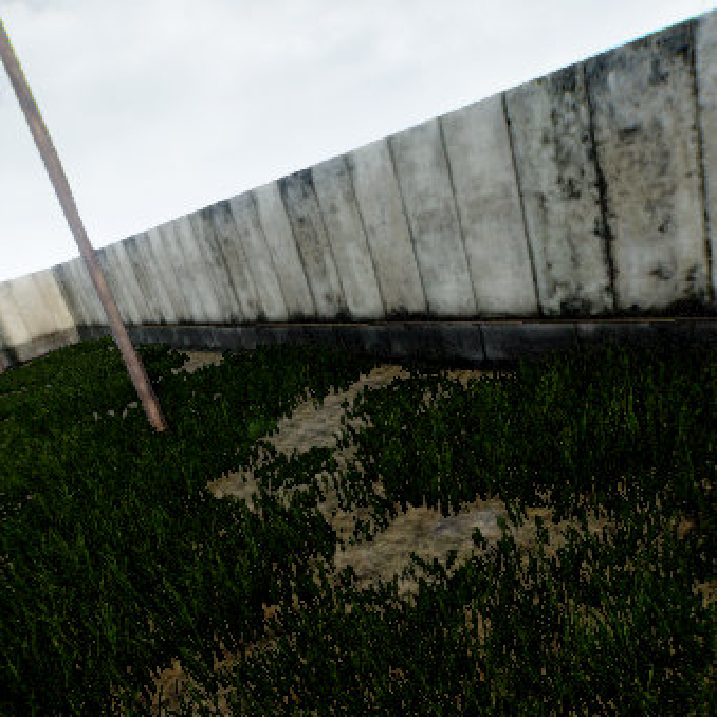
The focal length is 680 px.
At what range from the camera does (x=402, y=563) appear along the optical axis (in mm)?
6015

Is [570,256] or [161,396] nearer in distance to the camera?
[570,256]

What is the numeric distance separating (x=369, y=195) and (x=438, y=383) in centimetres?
346

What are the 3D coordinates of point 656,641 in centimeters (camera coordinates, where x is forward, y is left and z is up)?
(389, -181, -172)

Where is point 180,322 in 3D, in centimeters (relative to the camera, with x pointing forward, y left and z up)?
(2174, 561, 100)

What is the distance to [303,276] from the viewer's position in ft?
48.4

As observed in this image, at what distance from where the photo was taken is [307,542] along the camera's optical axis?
252 inches

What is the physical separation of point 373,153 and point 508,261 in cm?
313

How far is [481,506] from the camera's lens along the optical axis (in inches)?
263

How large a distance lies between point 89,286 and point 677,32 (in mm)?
25810

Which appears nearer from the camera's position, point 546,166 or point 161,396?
point 546,166

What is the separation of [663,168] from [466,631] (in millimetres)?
5718

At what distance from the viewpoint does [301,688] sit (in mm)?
4329

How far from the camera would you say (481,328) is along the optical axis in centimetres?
1088

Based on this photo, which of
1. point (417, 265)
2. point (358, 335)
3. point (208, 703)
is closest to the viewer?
point (208, 703)

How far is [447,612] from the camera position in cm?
478

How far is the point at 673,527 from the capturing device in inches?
197

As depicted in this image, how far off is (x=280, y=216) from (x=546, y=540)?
10.6 metres

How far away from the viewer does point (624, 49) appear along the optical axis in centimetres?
782

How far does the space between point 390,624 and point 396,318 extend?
823 cm

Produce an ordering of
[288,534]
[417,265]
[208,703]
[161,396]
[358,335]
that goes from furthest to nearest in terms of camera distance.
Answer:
[161,396]
[358,335]
[417,265]
[288,534]
[208,703]

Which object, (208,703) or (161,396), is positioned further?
(161,396)

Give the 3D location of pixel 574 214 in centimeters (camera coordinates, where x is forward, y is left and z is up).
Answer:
(893, -271, 173)
